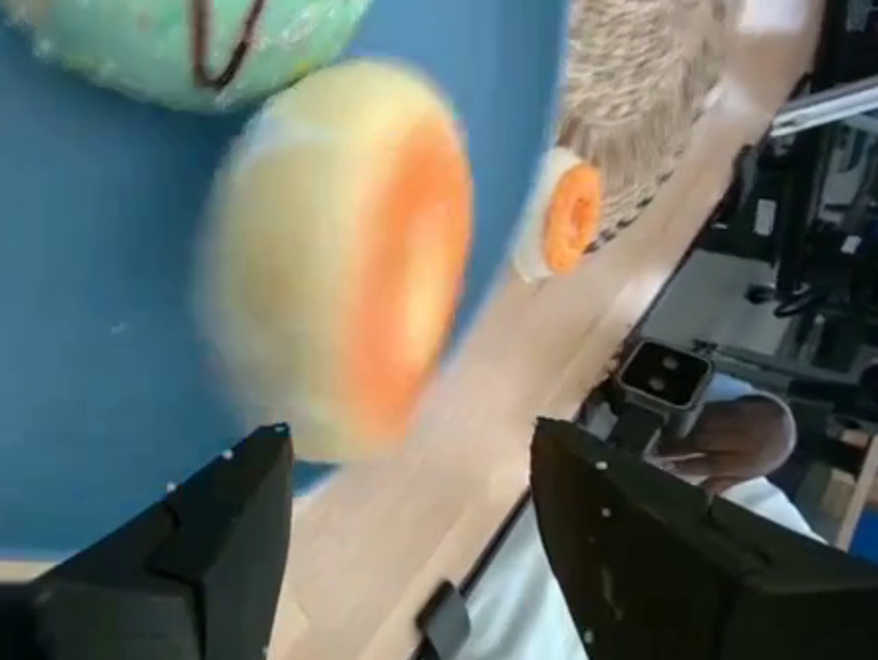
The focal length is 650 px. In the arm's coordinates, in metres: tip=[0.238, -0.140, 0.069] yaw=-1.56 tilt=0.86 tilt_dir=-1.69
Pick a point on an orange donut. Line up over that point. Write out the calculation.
Orange donut: pixel (346, 255)
Spot straight below the gripper: (293, 384)
Gap right in the image ≈ 0.008 m
Gap up in the image ≈ 0.026 m
Image right, in the arm's axes = (cos(yaw), sin(yaw)) = (cos(-1.56), sin(-1.56)) = (0.011, -1.000)
Image up, in the arm's axes = (-sin(yaw), cos(yaw)) = (1.000, 0.011)
Move = gap right · image right + gap up · image up = 0.008 · (0.011, -1.000) + 0.026 · (1.000, 0.011) = (0.026, -0.008) m
Goal = tip + move = (0.238, -0.140) + (0.026, -0.008) = (0.264, -0.148) m
Distance to move = √(0.026² + (-0.008)²) = 0.027 m
Already lined up (within 0.02 m)? 0.027 ≥ 0.02, so no
